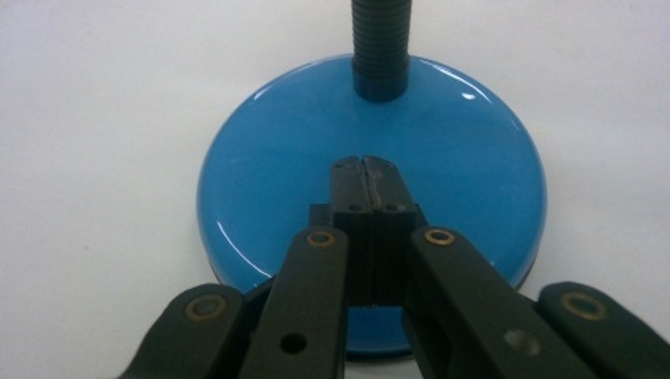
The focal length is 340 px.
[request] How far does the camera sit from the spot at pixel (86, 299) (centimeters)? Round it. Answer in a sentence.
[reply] The spot at pixel (86, 299) sits about 13 cm away.
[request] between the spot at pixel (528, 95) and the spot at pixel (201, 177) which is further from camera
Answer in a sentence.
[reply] The spot at pixel (528, 95) is further.
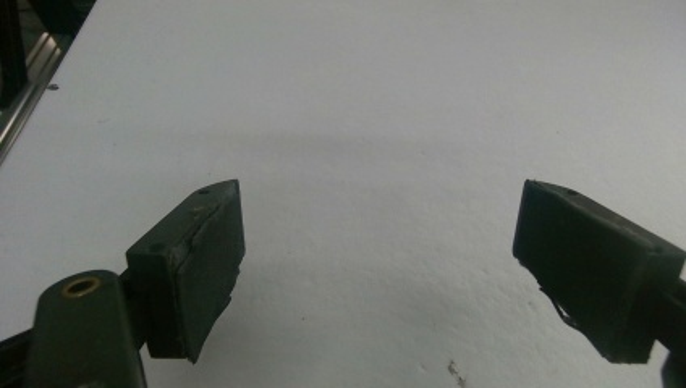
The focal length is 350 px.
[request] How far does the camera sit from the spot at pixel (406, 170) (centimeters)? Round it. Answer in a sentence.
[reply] The spot at pixel (406, 170) sits about 15 cm away.
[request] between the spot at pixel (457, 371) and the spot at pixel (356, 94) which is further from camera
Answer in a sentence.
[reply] The spot at pixel (356, 94) is further.
